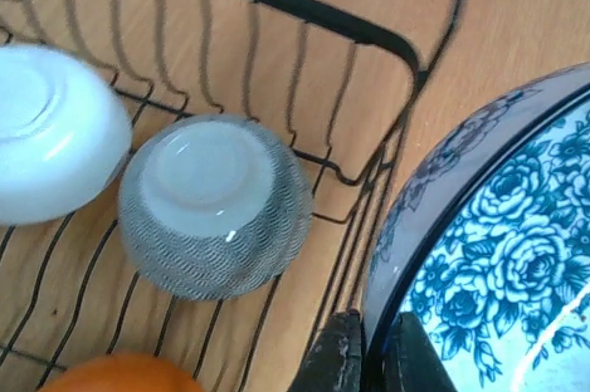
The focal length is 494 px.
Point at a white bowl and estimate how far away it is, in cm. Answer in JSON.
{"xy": [34, 130], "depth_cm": 26.1}
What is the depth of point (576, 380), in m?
0.144
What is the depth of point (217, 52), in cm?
38.2
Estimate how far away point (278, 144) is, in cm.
29.5
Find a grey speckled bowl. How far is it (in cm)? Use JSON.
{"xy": [214, 202], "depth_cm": 25.5}
